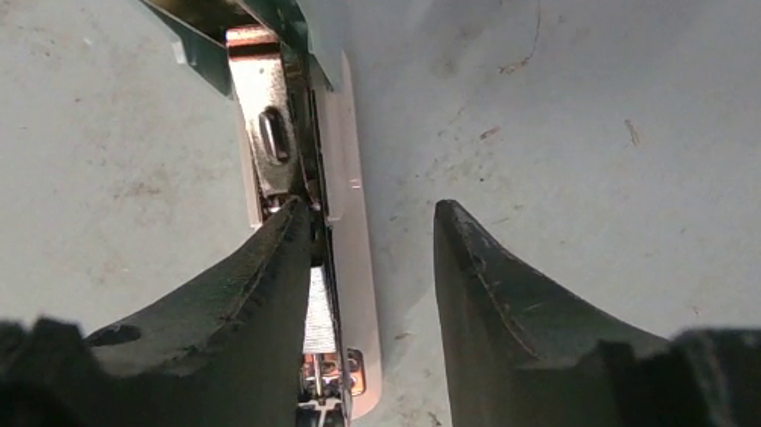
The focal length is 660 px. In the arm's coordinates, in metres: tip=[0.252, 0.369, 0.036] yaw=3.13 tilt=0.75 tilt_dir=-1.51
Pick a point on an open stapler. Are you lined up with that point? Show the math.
Open stapler: at (287, 2)
Spot straight below the gripper: (378, 189)
Error right in the picture ≈ -0.013 m
Error up in the picture ≈ 0.046 m
Picture right, in the arm's axes = (cos(yaw), sin(yaw)) = (cos(3.13), sin(3.13)) = (-1.000, 0.012)
Picture up, in the arm's axes = (-sin(yaw), cos(yaw)) = (-0.012, -1.000)
Move = error right × picture right + error up × picture up = -0.013 × (-1.000, 0.012) + 0.046 × (-0.012, -1.000) = (0.012, -0.046) m
Goal = tip + move = (0.252, 0.369) + (0.012, -0.046) = (0.264, 0.323) m
Distance to move = √(0.012² + (-0.046)²) = 0.048 m
Lined up (within 0.02 m)? 0.048 ≥ 0.02, so no
